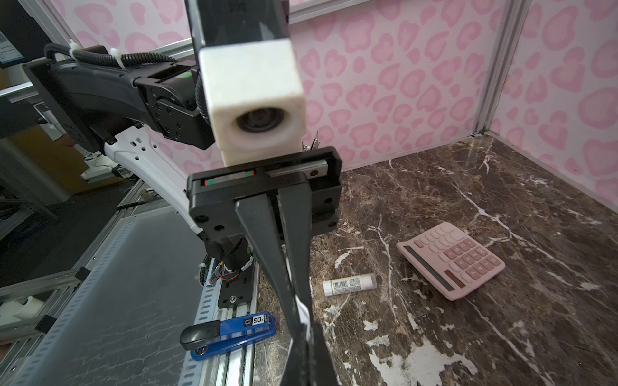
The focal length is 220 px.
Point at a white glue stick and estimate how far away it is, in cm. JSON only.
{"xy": [363, 282], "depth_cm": 39.3}
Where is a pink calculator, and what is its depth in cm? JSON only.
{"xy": [454, 261], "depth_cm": 38.2}
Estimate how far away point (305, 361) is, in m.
0.067
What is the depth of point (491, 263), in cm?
37.4
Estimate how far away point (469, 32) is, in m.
0.557
